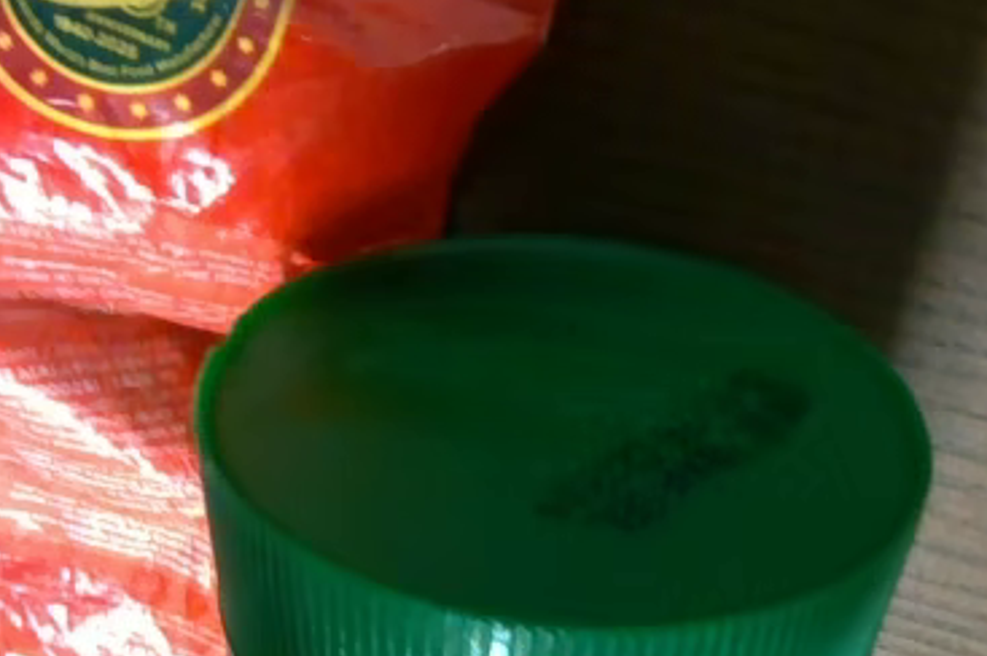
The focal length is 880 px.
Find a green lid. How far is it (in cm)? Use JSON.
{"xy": [566, 453], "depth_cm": 7.1}
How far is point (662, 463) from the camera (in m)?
0.071
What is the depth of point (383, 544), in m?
0.062
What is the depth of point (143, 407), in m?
0.098
